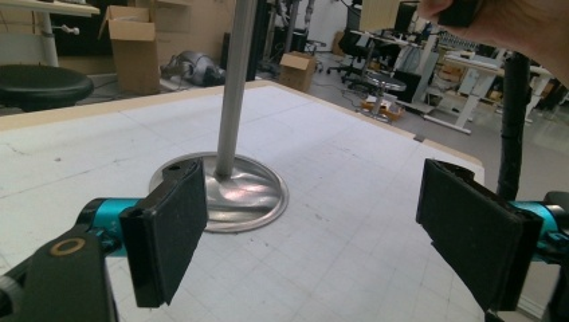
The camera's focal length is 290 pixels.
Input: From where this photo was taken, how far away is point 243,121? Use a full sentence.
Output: The z-distance from the camera to point 243,121 is 50.1 cm.
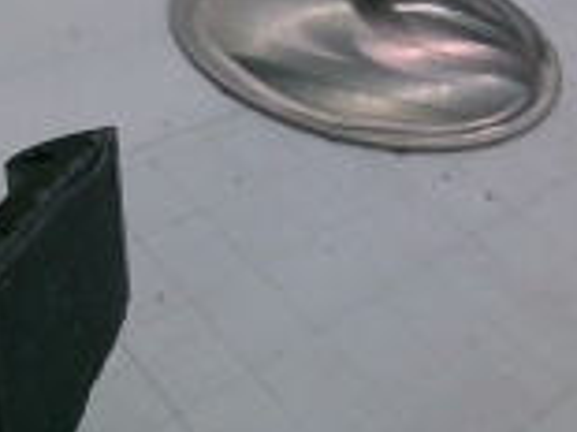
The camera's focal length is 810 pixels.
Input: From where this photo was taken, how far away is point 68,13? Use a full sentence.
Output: The z-distance from the camera to point 68,13 is 28.4 cm.
